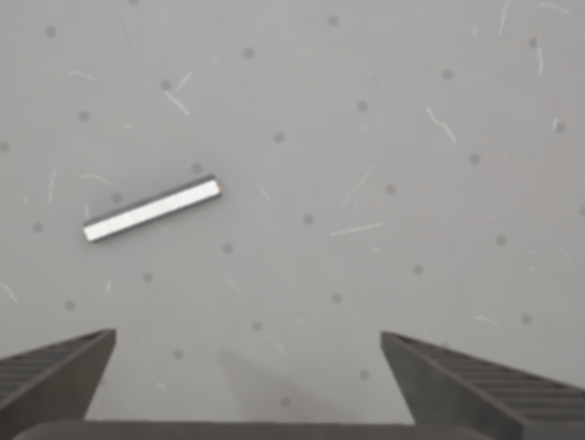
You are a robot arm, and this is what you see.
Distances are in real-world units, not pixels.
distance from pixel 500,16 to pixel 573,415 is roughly 0.150 m
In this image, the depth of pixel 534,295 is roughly 0.219 m.
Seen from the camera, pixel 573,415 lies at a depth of 0.089 m.
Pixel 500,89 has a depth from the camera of 0.208 m.
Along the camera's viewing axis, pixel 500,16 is 0.205 m out.
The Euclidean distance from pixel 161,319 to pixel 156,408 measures 0.033 m.
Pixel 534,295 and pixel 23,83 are 0.186 m apart.
